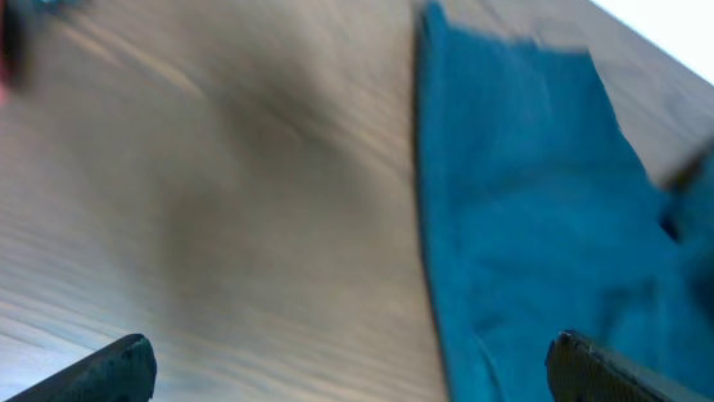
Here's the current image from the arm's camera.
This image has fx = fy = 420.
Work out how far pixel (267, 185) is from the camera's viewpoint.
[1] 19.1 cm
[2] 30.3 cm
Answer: [2] 30.3 cm
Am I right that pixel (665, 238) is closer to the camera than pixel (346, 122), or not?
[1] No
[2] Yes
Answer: [1] No
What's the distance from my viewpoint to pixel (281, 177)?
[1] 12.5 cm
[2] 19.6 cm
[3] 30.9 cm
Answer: [3] 30.9 cm
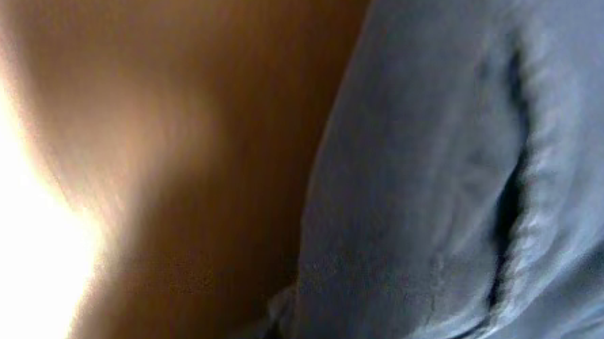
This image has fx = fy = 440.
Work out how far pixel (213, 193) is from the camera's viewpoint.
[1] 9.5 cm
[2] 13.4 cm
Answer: [2] 13.4 cm
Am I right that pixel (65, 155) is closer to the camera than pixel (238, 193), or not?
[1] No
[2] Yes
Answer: [2] Yes
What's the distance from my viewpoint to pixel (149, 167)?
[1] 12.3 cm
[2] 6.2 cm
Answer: [1] 12.3 cm
